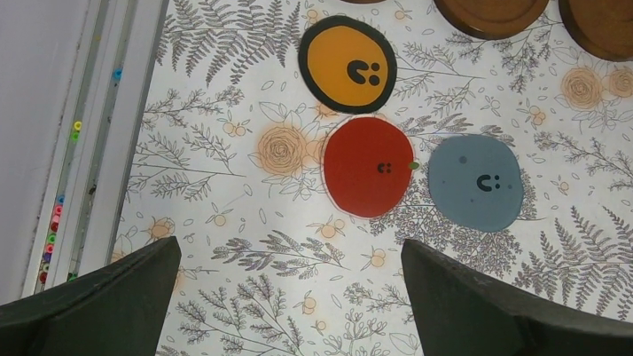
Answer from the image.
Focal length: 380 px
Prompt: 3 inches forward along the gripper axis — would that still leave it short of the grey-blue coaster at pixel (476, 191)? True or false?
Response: True.

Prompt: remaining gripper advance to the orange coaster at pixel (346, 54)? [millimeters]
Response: 228 millimeters.

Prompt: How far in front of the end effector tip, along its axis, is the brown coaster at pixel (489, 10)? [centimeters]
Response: 26.3 centimeters.

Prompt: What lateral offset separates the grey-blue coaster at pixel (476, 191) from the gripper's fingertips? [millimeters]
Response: Right: 159 millimeters.

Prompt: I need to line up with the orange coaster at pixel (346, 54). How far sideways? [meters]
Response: Right: 0.047 meters.

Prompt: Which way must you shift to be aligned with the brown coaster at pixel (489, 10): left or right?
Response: Right.

